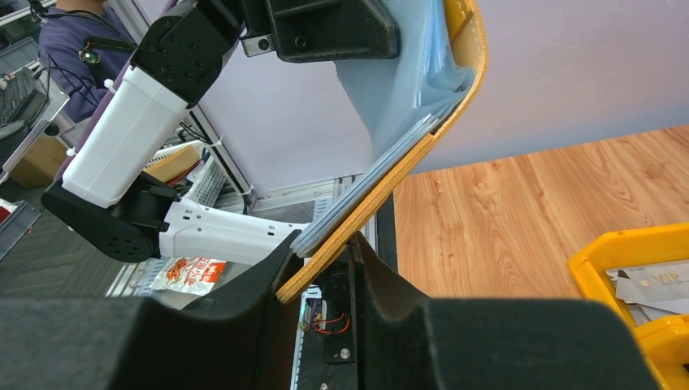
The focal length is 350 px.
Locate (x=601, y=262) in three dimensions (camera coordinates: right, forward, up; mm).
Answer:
(341, 452, -90)

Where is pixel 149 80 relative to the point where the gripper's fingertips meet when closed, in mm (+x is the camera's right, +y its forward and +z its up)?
(-151, 135, 112)

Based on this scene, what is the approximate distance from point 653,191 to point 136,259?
0.747 m

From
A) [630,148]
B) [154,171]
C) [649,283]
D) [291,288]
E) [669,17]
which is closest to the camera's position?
[291,288]

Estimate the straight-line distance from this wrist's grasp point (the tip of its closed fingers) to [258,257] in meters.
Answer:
0.316

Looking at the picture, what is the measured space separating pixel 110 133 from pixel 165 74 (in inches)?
3.56

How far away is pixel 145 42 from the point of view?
265 millimetres

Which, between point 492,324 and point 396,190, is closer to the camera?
point 492,324

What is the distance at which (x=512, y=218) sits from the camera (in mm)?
583

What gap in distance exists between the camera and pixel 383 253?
0.622 metres

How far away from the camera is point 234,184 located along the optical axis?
2.580 feet

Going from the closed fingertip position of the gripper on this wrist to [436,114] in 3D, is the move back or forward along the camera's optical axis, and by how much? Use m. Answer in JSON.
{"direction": "back", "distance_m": 0.043}

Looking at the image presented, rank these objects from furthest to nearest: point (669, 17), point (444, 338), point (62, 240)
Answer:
point (62, 240)
point (669, 17)
point (444, 338)

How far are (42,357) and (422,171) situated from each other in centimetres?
75.2

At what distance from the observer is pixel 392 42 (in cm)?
13.1

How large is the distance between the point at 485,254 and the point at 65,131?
75.3cm

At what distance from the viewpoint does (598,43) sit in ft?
1.856

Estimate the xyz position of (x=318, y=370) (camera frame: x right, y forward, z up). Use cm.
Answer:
(-3.1, 49.0, -25.1)

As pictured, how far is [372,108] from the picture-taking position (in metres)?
0.162

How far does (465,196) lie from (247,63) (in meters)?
0.466

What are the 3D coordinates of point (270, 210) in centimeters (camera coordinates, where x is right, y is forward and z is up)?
(-15.9, 78.5, -3.8)

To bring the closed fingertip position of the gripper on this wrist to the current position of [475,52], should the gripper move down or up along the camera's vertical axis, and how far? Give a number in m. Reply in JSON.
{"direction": "up", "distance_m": 0.061}

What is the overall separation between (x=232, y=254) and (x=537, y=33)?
578 mm

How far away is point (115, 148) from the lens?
328mm

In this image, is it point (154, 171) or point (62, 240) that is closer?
point (154, 171)

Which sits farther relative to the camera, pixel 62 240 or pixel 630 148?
pixel 62 240

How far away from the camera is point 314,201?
76.1 cm
